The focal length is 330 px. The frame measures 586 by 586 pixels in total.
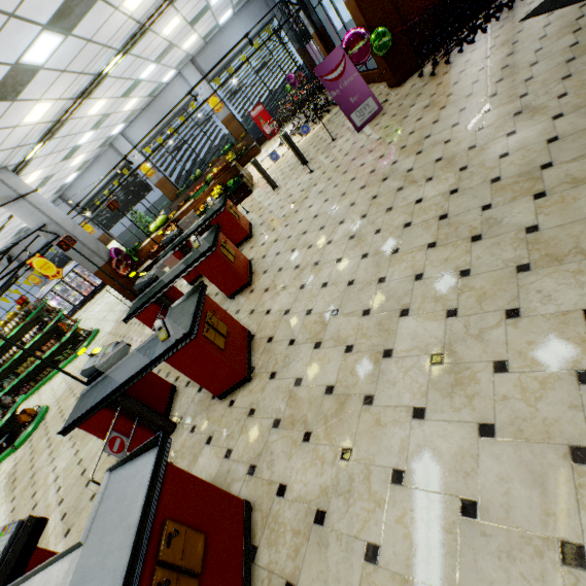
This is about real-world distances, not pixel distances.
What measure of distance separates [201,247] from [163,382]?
2.36 m

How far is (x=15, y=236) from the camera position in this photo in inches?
716

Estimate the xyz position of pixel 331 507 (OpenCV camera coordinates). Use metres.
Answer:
(0.26, 1.48, 2.29)

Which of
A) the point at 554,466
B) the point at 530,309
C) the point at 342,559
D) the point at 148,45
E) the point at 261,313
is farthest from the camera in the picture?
the point at 148,45

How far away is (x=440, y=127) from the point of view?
5.16m

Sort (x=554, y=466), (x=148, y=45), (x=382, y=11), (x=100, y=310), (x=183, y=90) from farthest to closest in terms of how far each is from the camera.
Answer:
1. (x=183, y=90)
2. (x=100, y=310)
3. (x=148, y=45)
4. (x=382, y=11)
5. (x=554, y=466)

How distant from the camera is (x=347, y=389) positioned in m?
2.87

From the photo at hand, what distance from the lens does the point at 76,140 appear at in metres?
12.3

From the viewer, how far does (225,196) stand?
7782mm

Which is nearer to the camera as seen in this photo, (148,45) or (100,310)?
(148,45)

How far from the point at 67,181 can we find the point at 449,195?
19.2 metres

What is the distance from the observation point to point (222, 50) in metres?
15.8

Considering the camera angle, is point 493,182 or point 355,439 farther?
point 493,182

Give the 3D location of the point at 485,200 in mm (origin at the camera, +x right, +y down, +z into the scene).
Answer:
(1980, -953, 3336)

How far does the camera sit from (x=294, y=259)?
5403 mm

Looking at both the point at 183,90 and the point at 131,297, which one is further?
the point at 183,90

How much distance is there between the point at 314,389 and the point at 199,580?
5.19ft

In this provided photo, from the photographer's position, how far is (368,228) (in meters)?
4.51

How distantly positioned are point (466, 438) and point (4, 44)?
7.98 meters

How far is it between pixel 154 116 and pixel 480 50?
15.8 m

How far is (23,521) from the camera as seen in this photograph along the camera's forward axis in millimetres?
2719

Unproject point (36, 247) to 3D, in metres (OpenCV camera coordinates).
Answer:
(-15.22, -2.70, 19.82)

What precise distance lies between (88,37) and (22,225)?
46.1 feet
